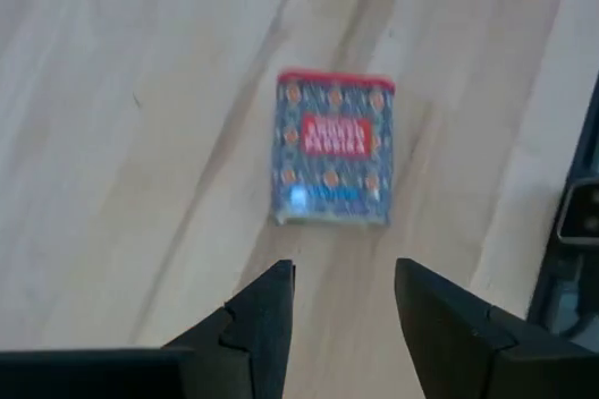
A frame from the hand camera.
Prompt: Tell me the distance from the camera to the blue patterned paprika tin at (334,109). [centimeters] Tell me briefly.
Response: About 19.5 cm.

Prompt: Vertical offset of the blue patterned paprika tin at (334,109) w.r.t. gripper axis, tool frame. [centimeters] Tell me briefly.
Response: That's 3.8 cm up, gripper frame.

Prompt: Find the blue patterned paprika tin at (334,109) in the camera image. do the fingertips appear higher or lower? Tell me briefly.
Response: The fingertips are lower in the camera image.

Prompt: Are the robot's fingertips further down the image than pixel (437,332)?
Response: No.

